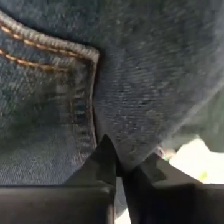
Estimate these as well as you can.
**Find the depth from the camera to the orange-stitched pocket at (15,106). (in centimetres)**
roughly 10.7 centimetres

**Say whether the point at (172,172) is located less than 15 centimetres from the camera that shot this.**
yes

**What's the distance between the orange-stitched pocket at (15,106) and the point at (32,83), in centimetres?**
roughly 1.7 centimetres

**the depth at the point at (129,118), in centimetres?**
roughly 9.3 centimetres

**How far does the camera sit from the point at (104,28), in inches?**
roughly 3.7 inches

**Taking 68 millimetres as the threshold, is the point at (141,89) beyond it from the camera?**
yes

